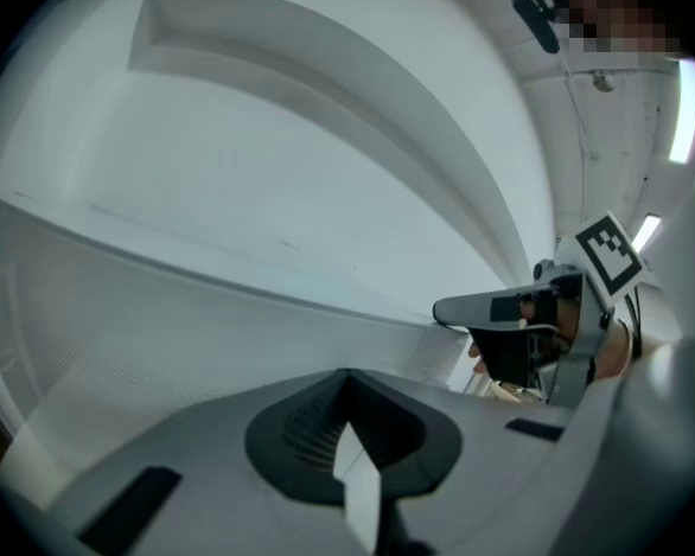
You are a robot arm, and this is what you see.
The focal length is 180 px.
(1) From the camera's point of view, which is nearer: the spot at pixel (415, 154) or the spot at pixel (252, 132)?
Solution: The spot at pixel (252, 132), by the look of it.
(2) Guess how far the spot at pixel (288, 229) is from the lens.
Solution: That's 0.374 m.
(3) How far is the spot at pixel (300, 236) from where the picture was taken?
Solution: 0.390 m, roughly.
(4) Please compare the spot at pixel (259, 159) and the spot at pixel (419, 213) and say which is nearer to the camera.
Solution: That's the spot at pixel (259, 159).
